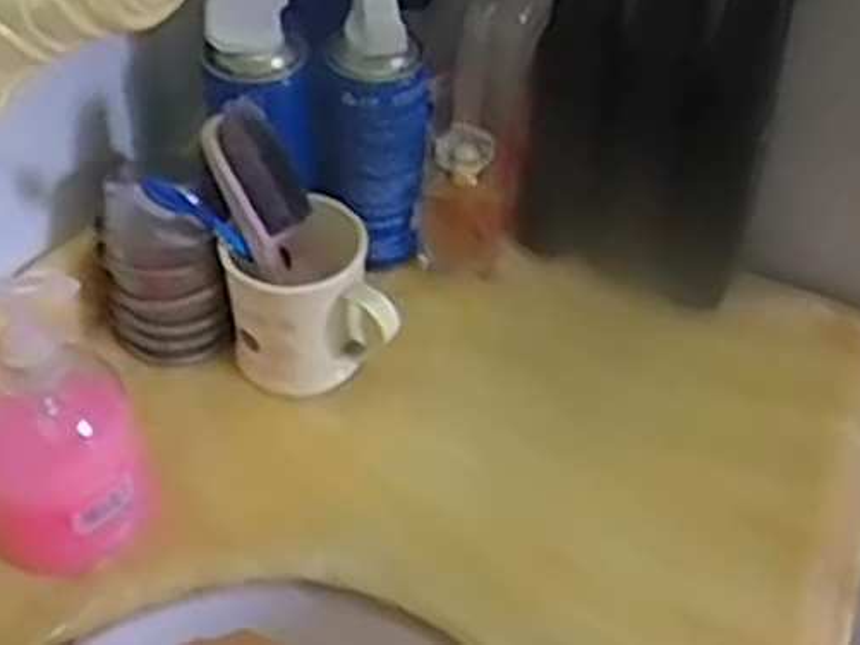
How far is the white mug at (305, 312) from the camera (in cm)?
72.9
